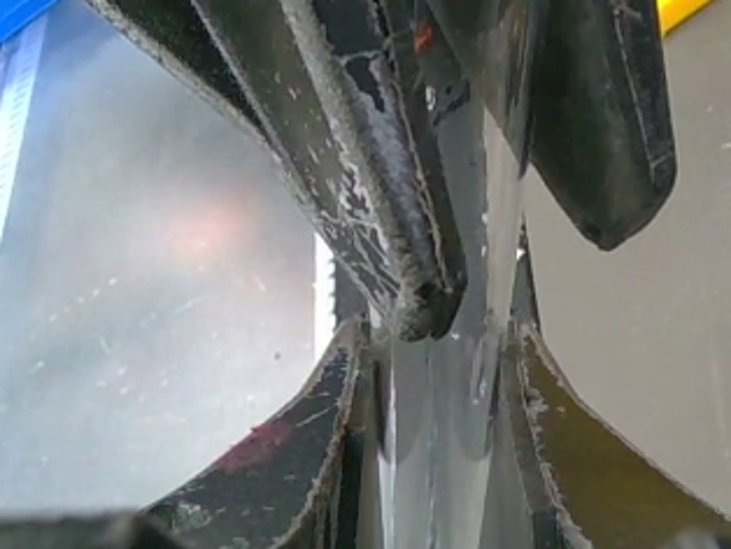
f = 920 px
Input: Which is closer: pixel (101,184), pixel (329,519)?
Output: pixel (329,519)
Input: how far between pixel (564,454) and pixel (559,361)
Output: 12.0 in
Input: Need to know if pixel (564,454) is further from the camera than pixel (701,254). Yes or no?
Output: no
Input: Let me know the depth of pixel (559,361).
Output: 15.3 in
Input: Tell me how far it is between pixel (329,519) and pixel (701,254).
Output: 12.5 in
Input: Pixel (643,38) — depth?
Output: 3.5 in
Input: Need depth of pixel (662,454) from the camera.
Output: 13.6 in
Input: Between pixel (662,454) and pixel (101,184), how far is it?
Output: 19.2 in
